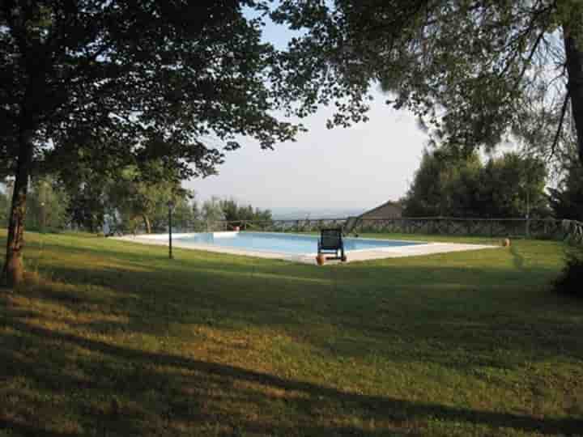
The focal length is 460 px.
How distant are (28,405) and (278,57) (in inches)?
154

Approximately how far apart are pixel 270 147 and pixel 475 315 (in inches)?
122

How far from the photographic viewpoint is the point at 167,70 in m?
4.84

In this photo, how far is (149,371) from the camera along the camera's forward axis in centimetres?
326

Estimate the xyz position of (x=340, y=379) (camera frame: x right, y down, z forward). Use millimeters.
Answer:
(358, 1179, 3375)

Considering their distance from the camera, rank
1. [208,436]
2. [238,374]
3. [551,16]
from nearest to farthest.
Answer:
[208,436]
[238,374]
[551,16]

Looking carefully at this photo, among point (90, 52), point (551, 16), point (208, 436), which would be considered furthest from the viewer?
point (90, 52)

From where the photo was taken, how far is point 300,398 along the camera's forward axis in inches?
120

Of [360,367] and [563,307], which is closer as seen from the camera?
[360,367]

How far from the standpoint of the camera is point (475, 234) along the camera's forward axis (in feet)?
69.8

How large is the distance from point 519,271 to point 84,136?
829 cm

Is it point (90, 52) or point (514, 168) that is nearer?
point (90, 52)

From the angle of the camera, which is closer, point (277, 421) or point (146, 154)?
point (277, 421)

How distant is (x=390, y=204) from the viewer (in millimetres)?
40844

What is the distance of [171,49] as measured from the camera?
15.6ft

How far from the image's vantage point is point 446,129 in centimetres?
517

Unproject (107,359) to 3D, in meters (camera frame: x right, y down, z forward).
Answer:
(-1.35, 1.04, 3.40)

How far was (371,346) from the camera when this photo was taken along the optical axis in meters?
4.21

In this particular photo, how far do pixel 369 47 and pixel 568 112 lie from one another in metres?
2.31

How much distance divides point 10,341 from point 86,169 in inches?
142

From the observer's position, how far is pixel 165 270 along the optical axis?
780cm

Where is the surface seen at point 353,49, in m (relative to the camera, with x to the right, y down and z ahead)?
(0.66, -1.80, 4.92)

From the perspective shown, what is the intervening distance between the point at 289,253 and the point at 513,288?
7.58m
